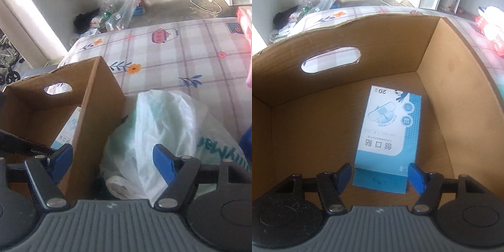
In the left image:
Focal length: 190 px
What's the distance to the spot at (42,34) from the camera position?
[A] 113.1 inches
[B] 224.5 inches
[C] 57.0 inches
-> C
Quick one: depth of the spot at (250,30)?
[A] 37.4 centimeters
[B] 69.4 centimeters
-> A
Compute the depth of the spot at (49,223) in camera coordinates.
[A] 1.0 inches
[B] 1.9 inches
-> B
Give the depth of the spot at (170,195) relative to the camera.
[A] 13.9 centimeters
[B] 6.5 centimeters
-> B
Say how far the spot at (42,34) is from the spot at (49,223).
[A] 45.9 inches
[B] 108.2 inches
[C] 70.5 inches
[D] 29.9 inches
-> C
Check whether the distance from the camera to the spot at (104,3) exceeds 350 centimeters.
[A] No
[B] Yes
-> A
